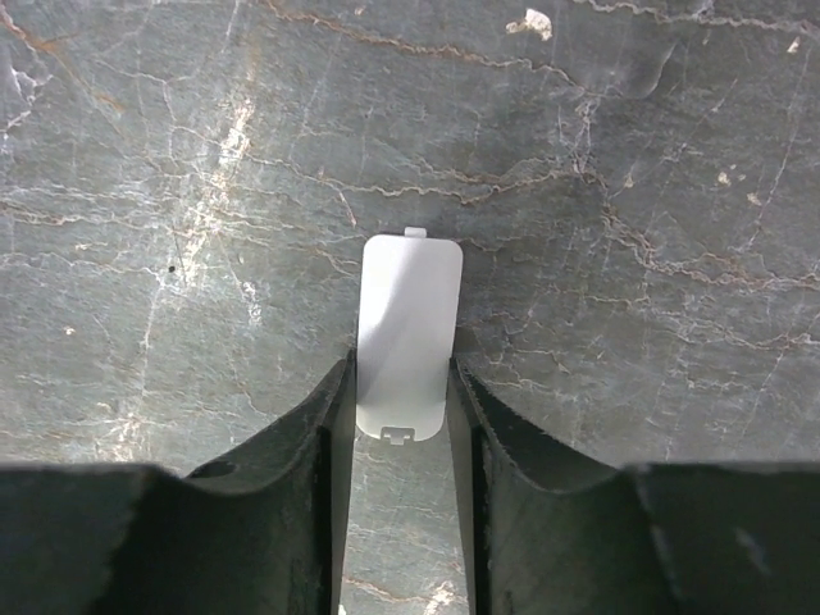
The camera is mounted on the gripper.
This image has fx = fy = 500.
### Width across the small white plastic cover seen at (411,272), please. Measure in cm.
About 2.7 cm

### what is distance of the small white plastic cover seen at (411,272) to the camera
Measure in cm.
About 13.8 cm

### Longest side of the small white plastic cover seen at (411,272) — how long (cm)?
About 6.7 cm

